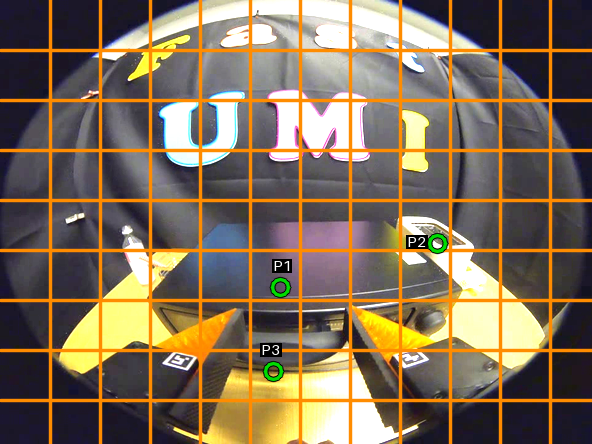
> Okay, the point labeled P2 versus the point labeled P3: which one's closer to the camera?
The point labeled P3.
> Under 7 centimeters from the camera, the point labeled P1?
no
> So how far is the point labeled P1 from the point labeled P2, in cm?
My estimate is 32 centimeters.
